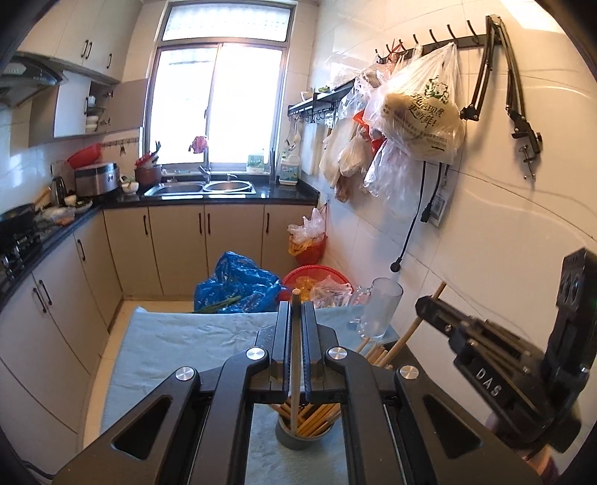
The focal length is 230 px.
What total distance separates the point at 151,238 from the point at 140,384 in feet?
3.84

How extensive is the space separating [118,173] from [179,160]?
0.55m

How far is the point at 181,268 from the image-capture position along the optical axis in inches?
55.40

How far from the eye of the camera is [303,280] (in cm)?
102.3

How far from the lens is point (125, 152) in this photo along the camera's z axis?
1.37 metres

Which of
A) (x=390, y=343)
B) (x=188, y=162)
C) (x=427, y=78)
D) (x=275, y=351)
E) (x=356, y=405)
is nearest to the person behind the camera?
(x=356, y=405)

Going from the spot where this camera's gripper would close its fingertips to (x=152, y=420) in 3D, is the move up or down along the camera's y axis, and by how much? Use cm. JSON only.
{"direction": "down", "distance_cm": 1.7}

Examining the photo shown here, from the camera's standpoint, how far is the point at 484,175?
15.73 inches

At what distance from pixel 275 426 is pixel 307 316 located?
0.34 meters

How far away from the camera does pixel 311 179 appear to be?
5.089ft

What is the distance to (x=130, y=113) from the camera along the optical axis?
1236 mm

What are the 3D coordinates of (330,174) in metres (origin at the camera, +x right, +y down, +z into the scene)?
(0.160, -0.351, 1.035)

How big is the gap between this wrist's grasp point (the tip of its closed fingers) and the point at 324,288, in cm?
87.5

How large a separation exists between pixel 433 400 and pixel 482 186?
23.03 inches

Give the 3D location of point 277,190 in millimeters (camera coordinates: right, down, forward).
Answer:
(-135, -412, 1580)

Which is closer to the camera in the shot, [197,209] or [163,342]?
[163,342]

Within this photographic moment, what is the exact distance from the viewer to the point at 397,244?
2.488ft

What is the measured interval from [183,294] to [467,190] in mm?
1705

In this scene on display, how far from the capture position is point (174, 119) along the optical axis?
58.74 inches

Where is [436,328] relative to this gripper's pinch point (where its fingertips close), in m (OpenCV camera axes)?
(0.110, 0.028, 0.018)

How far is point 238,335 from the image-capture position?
1.674ft

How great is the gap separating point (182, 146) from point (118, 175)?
0.60 metres

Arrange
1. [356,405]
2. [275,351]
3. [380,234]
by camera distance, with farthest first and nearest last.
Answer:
[380,234] > [275,351] > [356,405]

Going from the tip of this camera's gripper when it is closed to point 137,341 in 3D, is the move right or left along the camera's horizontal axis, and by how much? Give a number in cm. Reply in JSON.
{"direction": "left", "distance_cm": 37.2}

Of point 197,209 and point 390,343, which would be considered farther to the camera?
point 197,209

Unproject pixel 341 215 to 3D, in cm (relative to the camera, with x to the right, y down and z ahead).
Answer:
(23.1, -17.0, 116.0)

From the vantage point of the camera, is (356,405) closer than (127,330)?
Yes
